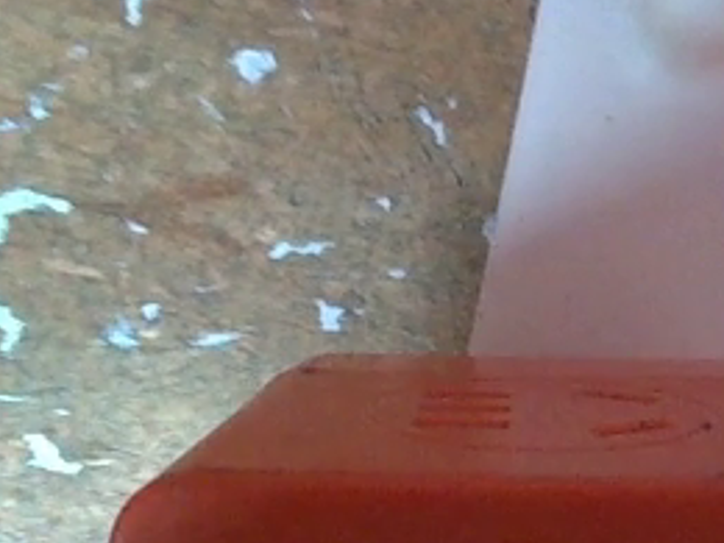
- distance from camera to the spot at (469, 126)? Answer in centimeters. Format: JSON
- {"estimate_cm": 16.1}
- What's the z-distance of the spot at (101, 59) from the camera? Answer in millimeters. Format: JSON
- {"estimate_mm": 171}
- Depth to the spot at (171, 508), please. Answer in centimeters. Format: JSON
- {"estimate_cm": 7.3}
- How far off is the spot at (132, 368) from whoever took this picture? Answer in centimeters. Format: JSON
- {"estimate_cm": 17.2}
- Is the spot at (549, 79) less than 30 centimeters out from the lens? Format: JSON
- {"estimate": true}
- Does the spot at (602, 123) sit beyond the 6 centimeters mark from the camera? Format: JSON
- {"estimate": true}
